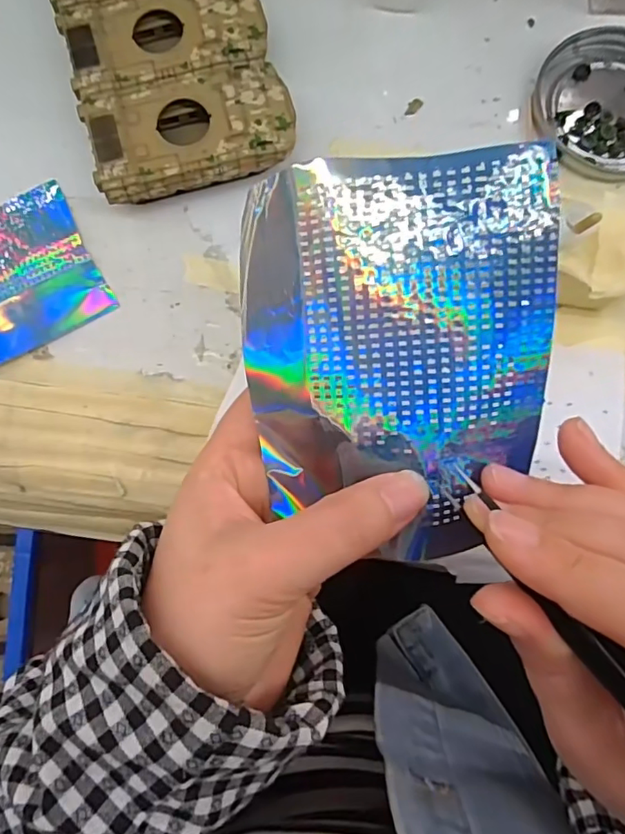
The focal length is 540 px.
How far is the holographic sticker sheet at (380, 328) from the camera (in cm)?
17.4
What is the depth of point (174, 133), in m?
0.252
